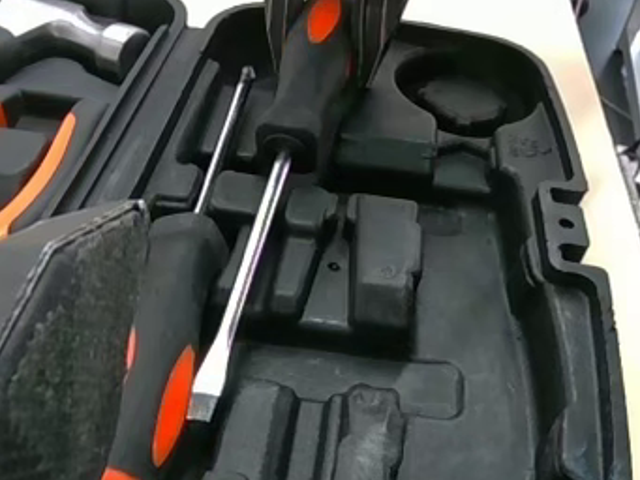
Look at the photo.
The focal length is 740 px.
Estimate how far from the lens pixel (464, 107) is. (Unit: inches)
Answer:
11.2 inches
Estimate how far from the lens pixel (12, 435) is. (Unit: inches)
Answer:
2.5 inches
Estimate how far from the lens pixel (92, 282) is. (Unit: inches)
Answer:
3.2 inches
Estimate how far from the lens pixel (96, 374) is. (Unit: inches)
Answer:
3.2 inches
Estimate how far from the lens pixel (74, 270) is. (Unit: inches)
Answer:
3.0 inches
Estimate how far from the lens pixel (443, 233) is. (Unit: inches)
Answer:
9.8 inches
